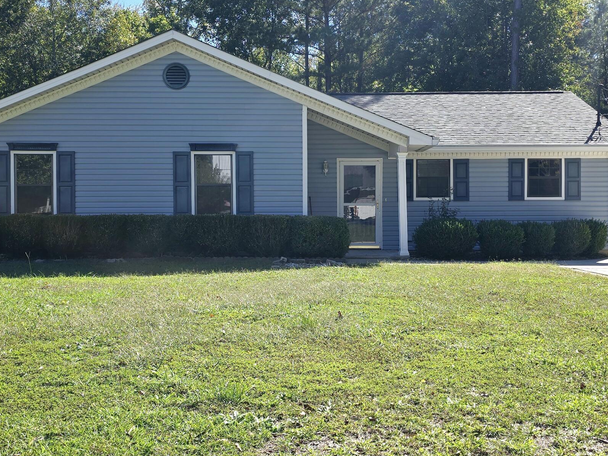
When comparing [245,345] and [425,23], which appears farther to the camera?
[425,23]

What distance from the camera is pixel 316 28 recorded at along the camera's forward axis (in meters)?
31.5

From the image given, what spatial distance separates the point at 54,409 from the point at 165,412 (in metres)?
0.72

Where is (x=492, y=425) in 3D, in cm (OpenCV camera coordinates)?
(111, 116, 396)

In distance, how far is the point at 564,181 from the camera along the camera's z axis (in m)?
16.9

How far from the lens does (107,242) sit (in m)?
13.1

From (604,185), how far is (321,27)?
1820 centimetres

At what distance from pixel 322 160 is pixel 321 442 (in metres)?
13.0

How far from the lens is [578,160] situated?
55.4 ft

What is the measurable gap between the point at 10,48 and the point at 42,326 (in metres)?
23.7

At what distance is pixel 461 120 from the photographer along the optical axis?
18045mm

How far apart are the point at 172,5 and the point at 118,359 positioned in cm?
3352

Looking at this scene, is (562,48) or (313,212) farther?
(562,48)

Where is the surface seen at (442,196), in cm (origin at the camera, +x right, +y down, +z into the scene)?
(349, -80, 1694)

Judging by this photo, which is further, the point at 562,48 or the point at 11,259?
the point at 562,48

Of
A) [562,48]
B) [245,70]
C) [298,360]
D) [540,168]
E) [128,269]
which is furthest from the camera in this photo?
[562,48]

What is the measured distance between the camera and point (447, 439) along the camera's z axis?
3.78 metres

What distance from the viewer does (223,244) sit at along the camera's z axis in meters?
13.3

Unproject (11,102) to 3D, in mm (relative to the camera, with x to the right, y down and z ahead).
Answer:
(-6011, -2588, 13796)

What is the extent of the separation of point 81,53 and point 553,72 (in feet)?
69.2

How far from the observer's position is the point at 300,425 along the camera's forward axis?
3.98 m

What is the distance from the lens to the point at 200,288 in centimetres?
875

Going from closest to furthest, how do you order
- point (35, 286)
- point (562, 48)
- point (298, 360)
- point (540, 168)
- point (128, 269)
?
point (298, 360) → point (35, 286) → point (128, 269) → point (540, 168) → point (562, 48)
